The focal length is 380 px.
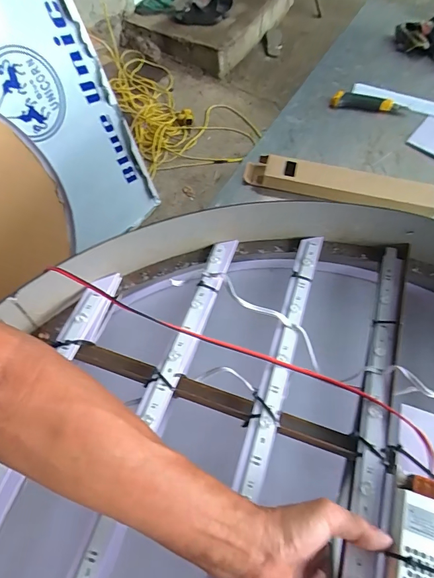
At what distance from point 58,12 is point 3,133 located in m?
0.388

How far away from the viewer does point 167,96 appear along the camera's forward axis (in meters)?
2.026

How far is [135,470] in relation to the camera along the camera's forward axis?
0.270 m

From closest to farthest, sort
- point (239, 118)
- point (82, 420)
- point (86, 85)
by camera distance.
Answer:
point (82, 420)
point (86, 85)
point (239, 118)

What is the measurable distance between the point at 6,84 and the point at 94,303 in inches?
36.42

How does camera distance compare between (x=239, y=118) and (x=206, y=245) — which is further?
(x=239, y=118)

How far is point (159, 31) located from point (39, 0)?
53.42 inches

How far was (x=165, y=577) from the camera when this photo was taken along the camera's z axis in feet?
1.540

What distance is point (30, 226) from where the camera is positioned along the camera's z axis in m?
1.190

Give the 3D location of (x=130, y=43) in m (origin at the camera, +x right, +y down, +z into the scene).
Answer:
(-0.537, -1.513, 2.323)

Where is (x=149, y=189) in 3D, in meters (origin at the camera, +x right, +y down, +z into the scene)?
(-0.287, -0.422, 1.594)

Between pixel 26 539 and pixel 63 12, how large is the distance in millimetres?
1295

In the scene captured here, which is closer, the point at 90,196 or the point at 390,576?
the point at 390,576

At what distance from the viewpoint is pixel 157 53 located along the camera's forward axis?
2281 millimetres

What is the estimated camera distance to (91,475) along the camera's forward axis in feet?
0.851

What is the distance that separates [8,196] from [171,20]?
5.743ft

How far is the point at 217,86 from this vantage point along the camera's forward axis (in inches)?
88.35

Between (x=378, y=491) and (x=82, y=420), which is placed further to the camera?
(x=378, y=491)

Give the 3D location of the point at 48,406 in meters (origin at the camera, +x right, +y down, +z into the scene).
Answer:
(-0.113, 0.079, 0.253)

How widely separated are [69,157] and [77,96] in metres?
0.246

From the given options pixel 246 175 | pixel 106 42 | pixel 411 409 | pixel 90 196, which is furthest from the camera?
pixel 106 42

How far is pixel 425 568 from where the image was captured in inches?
12.36

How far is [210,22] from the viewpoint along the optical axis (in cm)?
238.5
